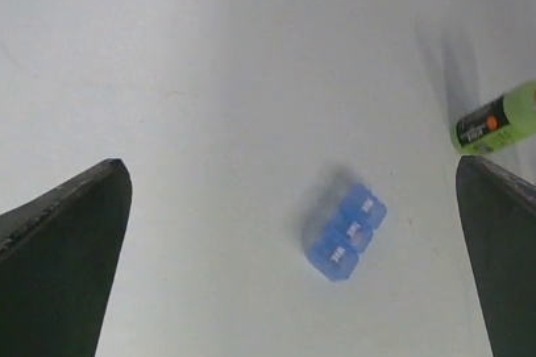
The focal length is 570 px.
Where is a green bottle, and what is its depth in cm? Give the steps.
Position in the image: (516, 115)
Edges: (494, 101), (514, 141)
Apparent size = sqrt((514 - 494)^2 + (141 - 101)^2) = 45 px
Actual size ≈ 4.5 cm
Distance = focal length * actual size / apparent size = 570 * 4.5 / 45 = 57.0 cm
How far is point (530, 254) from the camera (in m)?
0.10
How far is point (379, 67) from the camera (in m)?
0.63
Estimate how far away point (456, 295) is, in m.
0.55
